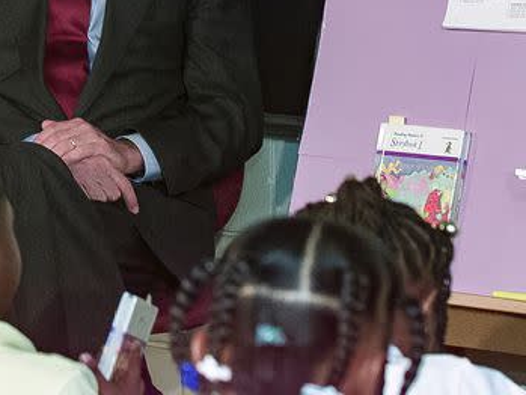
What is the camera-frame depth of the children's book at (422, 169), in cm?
610.9
